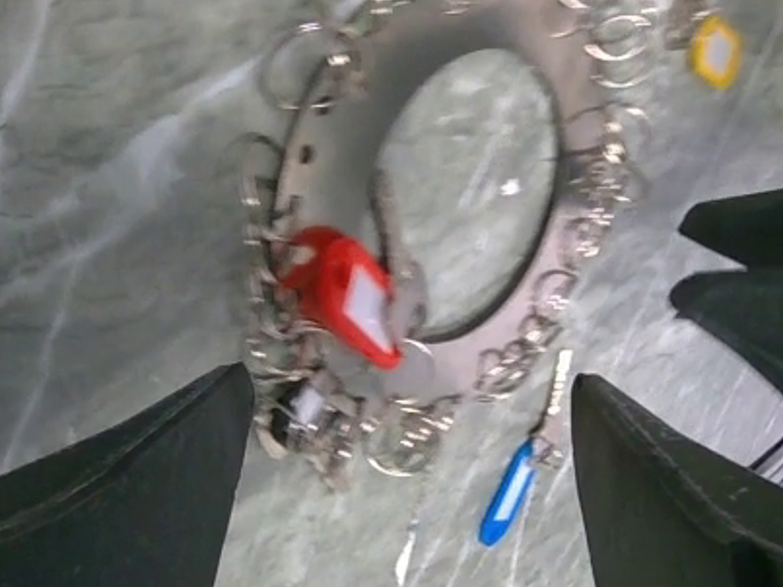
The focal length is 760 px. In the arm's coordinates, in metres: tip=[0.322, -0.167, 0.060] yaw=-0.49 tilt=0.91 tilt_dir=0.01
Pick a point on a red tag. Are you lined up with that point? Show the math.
Red tag: at (342, 286)
Going straight down, the gripper lands at: (255, 300)
Offset right in the image ≈ 0.017 m
Offset up in the image ≈ 0.001 m
Image right, in the arm's axes = (cos(yaw), sin(yaw)) = (cos(-0.49), sin(-0.49)) = (0.882, -0.471)
Image up, in the arm's axes = (-sin(yaw), cos(yaw)) = (0.471, 0.882)
Move = offset right * image right + offset up * image up = 0.017 * (0.882, -0.471) + 0.001 * (0.471, 0.882) = (0.015, -0.007) m
Goal = tip + move = (0.322, -0.167) + (0.015, -0.007) = (0.337, -0.174) m
Distance to move = sqrt(0.015^2 + (-0.007)^2) = 0.017 m
Lined up (within 0.02 m)? 0.017 < 0.02, so yes
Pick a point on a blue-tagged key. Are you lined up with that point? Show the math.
Blue-tagged key: at (537, 453)
Going straight down, the gripper lands at: (255, 300)
Offset right in the image ≈ 0.126 m
Offset up in the image ≈ -0.123 m
Image right, in the arm's axes = (cos(yaw), sin(yaw)) = (cos(-0.49), sin(-0.49)) = (0.882, -0.471)
Image up, in the arm's axes = (-sin(yaw), cos(yaw)) = (0.471, 0.882)
Move = offset right * image right + offset up * image up = 0.126 * (0.882, -0.471) + (-0.123) * (0.471, 0.882) = (0.053, -0.168) m
Goal = tip + move = (0.322, -0.167) + (0.053, -0.168) = (0.375, -0.335) m
Distance to move = sqrt(0.053^2 + (-0.168)^2) = 0.176 m
Lined up (within 0.02 m)? 0.176 >= 0.02, so no
